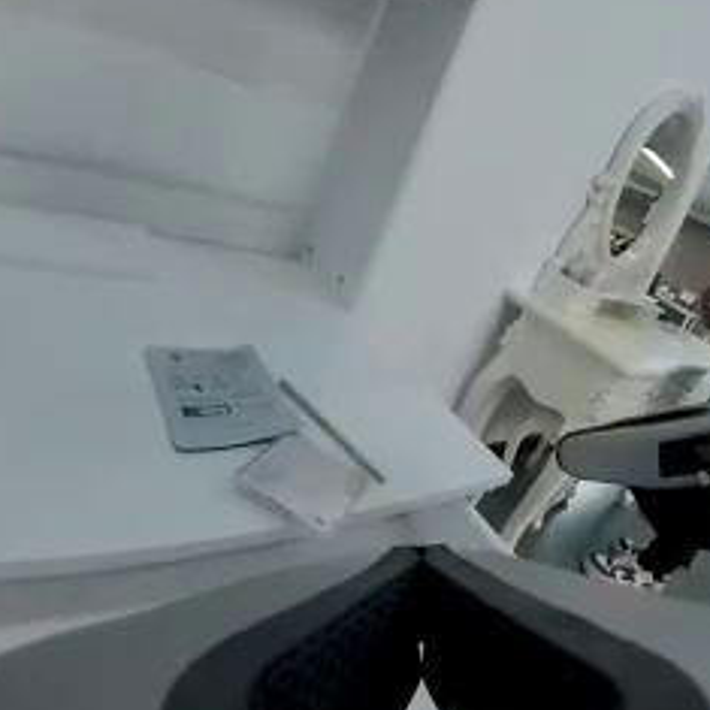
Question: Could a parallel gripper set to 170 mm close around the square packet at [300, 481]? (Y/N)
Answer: Y.

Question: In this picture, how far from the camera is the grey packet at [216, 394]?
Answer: It's about 394 mm away.

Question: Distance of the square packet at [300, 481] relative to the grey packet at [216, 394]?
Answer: They're about 126 mm apart.

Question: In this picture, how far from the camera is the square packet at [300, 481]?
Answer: I'd say 332 mm.

